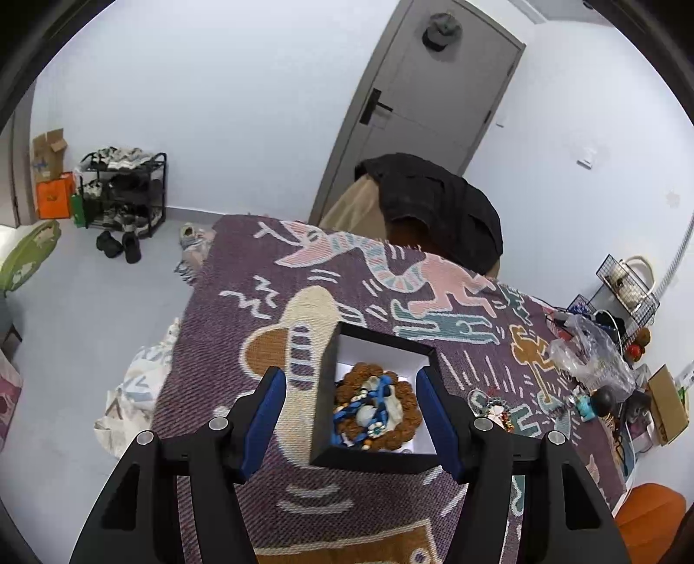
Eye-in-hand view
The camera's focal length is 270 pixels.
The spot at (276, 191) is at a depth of 5.0 ft.
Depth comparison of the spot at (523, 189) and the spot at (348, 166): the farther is the spot at (348, 166).
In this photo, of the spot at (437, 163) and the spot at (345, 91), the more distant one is the spot at (437, 163).
